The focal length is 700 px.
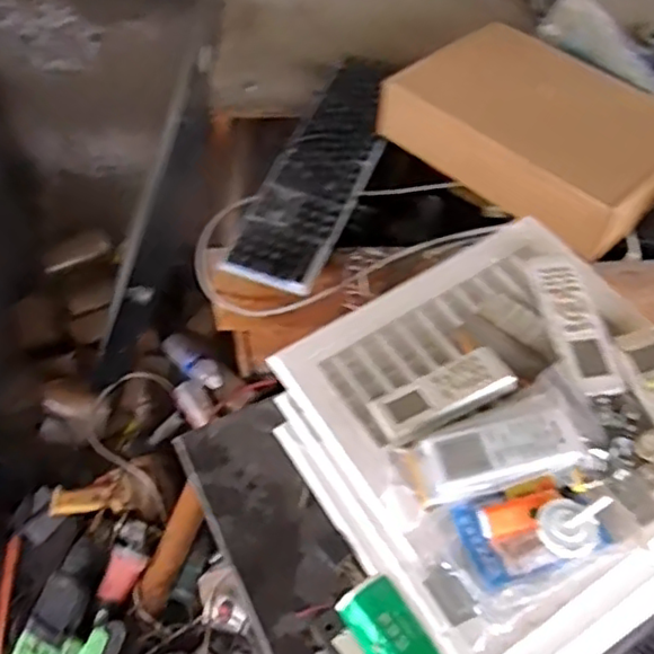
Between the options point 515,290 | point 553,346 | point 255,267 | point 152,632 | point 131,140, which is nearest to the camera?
point 553,346

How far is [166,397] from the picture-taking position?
1.641 meters

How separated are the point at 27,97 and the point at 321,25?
3.620 ft

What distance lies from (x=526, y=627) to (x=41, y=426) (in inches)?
53.48

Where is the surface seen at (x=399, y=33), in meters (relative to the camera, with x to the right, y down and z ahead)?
(0.133, -0.538, 1.277)

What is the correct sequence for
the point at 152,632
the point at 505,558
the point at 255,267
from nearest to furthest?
the point at 505,558, the point at 255,267, the point at 152,632

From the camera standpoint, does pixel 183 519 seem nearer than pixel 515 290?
No

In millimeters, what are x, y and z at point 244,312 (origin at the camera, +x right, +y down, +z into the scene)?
(-121, -21, 1022)

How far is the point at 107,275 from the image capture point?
1919mm

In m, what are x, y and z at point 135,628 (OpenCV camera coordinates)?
(-0.364, 0.574, 1.327)

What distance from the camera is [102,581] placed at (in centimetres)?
135.3

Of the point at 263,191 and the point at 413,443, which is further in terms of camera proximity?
the point at 263,191

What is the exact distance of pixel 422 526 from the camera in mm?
566

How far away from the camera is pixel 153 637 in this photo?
1.352m

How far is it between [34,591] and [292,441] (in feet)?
3.209

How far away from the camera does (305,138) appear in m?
1.027

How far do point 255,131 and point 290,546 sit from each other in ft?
2.406

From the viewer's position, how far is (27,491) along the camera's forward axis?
4.768 ft

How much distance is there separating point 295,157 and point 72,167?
1.335 metres

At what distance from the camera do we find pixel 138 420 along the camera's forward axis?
1.632m

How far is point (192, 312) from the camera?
183.7cm

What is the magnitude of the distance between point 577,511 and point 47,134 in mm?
1934
